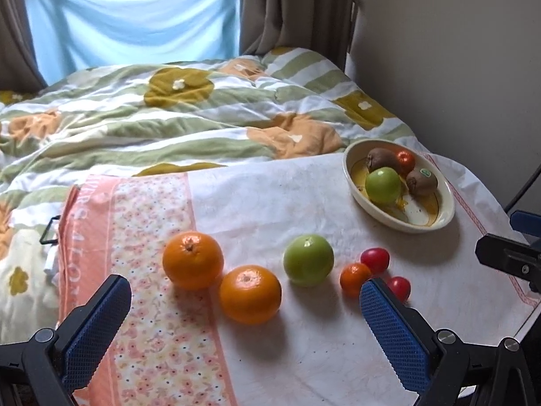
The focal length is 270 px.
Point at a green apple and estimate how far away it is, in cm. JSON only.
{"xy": [308, 260], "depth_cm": 25.4}
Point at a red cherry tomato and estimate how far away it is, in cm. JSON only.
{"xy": [376, 258], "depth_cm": 28.0}
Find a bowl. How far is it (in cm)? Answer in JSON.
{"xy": [414, 214], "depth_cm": 34.9}
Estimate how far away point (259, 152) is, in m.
0.713
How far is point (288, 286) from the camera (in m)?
0.279
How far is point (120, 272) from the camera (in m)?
0.276
